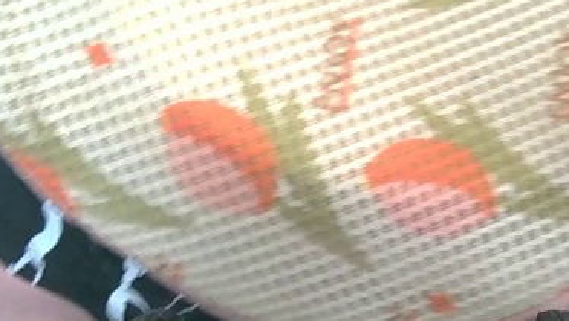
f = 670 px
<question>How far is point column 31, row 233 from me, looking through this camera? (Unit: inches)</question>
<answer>About 9.0in.</answer>
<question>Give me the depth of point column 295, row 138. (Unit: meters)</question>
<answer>About 0.148m.</answer>
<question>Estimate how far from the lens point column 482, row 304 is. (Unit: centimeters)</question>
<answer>About 14.2cm.</answer>
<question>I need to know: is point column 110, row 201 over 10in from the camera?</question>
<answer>No.</answer>
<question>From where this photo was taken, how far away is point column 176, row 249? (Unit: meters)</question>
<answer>About 0.151m.</answer>
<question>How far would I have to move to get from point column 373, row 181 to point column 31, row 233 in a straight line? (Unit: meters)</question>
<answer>About 0.131m.</answer>
